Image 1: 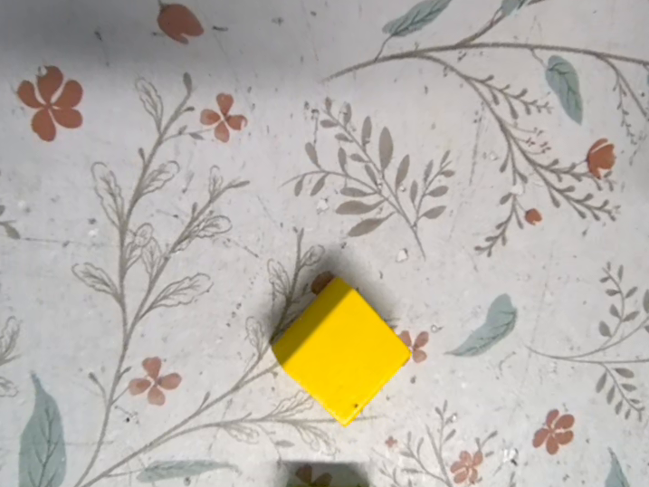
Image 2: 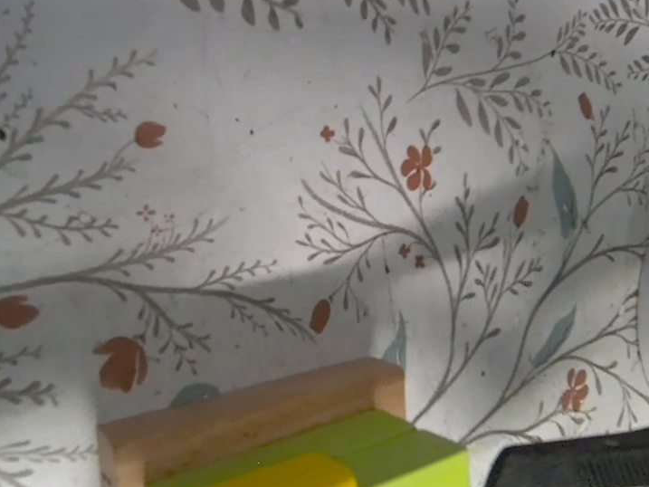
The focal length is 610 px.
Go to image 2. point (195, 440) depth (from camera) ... 127 mm
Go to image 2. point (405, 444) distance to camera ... 132 mm
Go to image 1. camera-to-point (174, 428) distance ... 187 mm
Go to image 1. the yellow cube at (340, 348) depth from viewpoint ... 181 mm
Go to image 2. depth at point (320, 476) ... 113 mm
